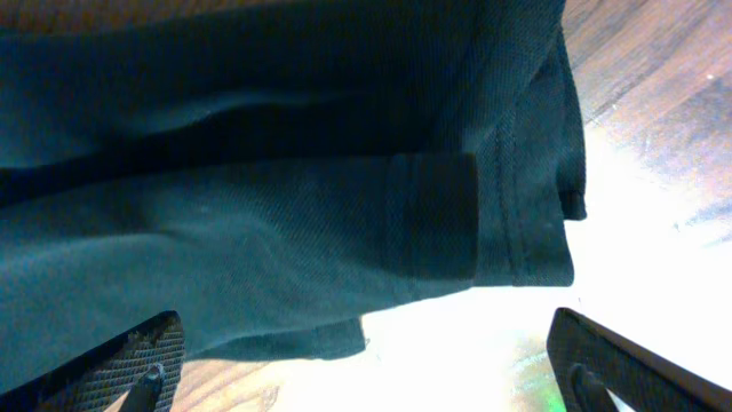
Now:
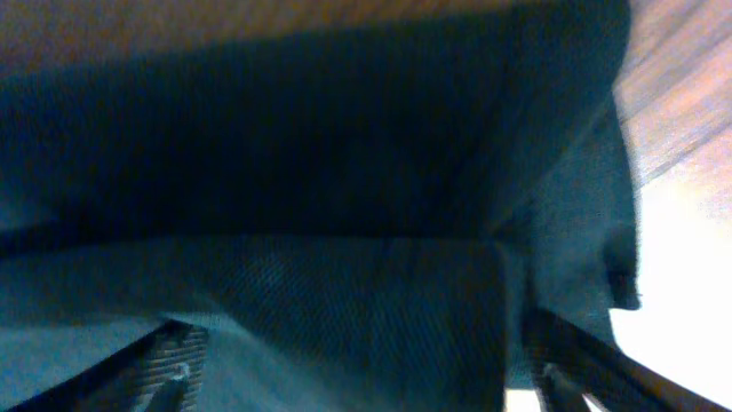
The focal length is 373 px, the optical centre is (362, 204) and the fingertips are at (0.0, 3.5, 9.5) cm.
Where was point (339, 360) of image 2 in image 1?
[362, 235]
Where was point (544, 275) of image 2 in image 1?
[511, 194]
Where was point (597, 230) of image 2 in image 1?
[551, 157]
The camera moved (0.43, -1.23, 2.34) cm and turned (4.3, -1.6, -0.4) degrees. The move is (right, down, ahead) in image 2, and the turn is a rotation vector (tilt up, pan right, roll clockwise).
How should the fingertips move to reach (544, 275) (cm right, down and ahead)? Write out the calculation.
Match in image 1: (511, 194)
Lens distortion: small
With the camera's turn undone = (511, 194) rotated by (-4.3, 1.6, 0.4) degrees = (523, 223)
Shift in y = 223 - 275 = -52 px
Pixels from centre = 223 - 204 = 19 px
Depth = (focal length * move down - pixels from centre * move ahead) / shift = (373 * (-1.23) - 19 * 2.34) / (-52) = (-458.79 - 44.46) / (-52) = -503.25 / (-52) = 9.7 cm
Right of the camera = (x - centre x) * depth / focal length = (544 - 362) * 9.7 / 373 = 4.7 cm
Down from the camera = (y - centre y) * depth / focal length = (275 - 204) * 9.7 / 373 = 1.8 cm
Offset = (right, down, depth) - fingertips = (4.7, 1.8, 9.7) - (0.0, 3.5, 9.5) = (4.7, -1.7, 0.2) cm
Is that point where the fingertips would close? maybe
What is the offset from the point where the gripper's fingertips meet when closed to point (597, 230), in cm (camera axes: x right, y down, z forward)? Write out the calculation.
Match in image 1: (551, 157)
Lens distortion: small
With the camera's turn undone = (551, 157) rotated by (-4.3, 1.6, 0.4) degrees = (563, 186)
Shift in y = 186 - 230 = -44 px
Pixels from centre = 186 - 204 = -18 px
Depth = (focal length * move down - pixels from centre * move ahead) / shift = (373 * (-1.23) - (-18) * 2.34) / (-44) = (-458.79 - (-42.12)) / (-44) = -416.67 / (-44) = 9.5 cm
Right of the camera = (x - centre x) * depth / focal length = (597 - 362) * 9.5 / 373 = 6.0 cm
Down from the camera = (y - centre y) * depth / focal length = (230 - 204) * 9.5 / 373 = 0.7 cm
Offset = (right, down, depth) - fingertips = (6.0, 0.7, 9.5) - (0.0, 3.5, 9.5) = (6.0, -2.8, 0.0) cm
Is that point where the fingertips would close? no
